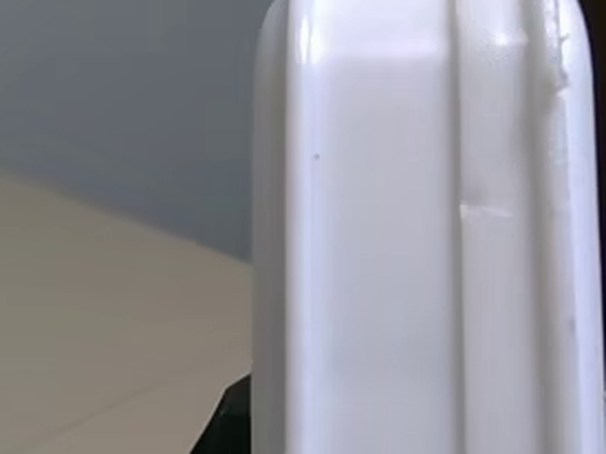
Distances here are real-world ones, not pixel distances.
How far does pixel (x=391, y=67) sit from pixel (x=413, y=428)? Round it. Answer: 3 centimetres
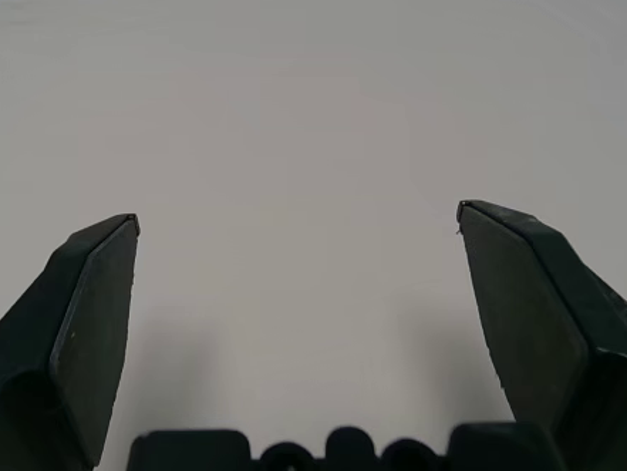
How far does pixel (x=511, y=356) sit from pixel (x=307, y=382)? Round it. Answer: 5 centimetres
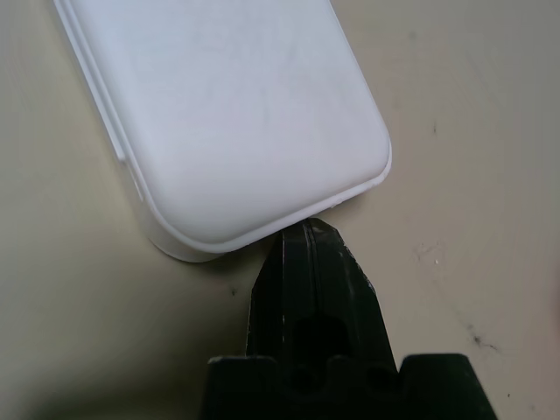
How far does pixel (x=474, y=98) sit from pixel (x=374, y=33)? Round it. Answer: 7 centimetres
